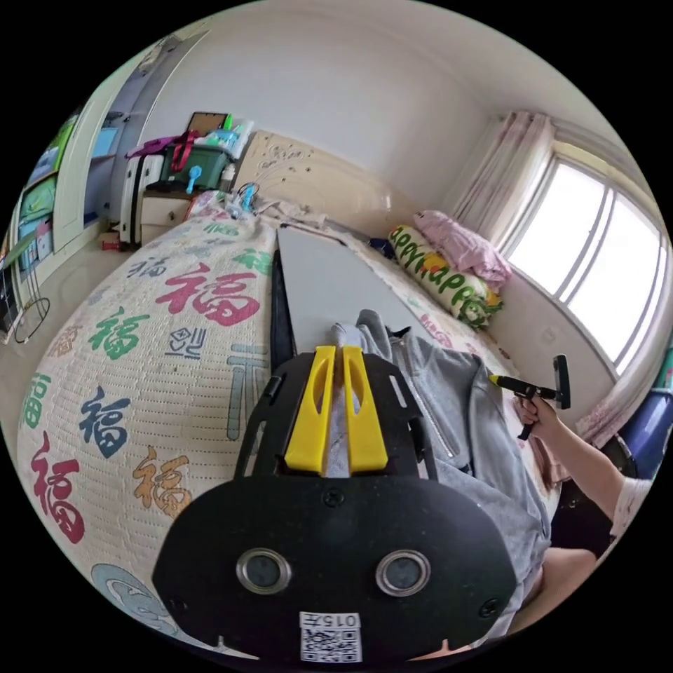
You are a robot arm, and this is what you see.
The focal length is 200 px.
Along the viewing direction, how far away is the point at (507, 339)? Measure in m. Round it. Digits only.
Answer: 1.17
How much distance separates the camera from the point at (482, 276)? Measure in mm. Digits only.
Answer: 1027
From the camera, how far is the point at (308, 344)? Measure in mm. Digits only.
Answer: 321
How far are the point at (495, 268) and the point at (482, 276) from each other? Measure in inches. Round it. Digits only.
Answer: 5
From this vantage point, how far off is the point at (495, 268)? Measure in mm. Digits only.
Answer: 1004
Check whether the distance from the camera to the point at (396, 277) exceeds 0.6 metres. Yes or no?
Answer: Yes.
